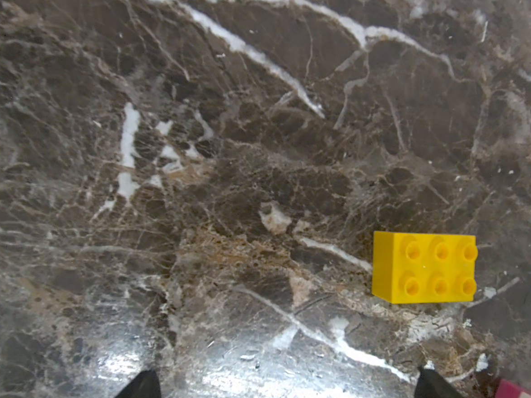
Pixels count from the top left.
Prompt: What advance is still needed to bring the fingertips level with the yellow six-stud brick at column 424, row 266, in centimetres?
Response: 5.8 centimetres more.

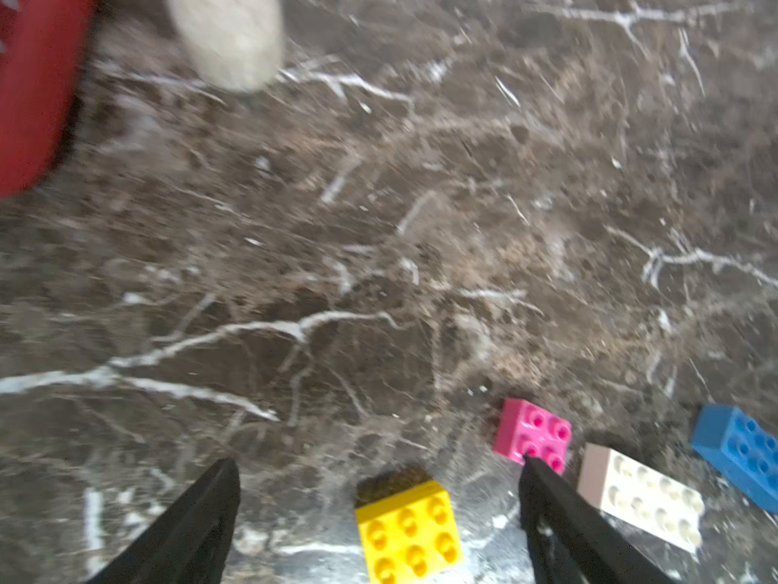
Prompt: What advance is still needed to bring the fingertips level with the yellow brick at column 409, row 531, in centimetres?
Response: 3.2 centimetres more.

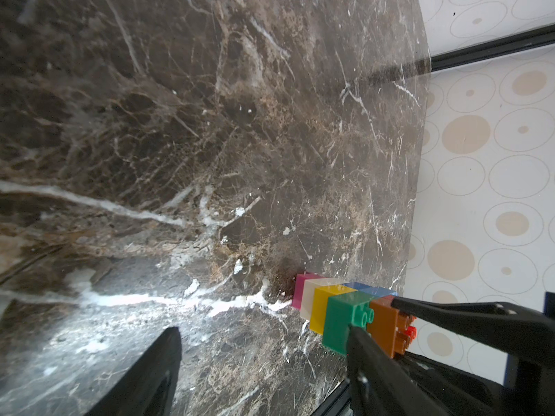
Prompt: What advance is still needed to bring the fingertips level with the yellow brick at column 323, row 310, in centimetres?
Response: 5.9 centimetres more.

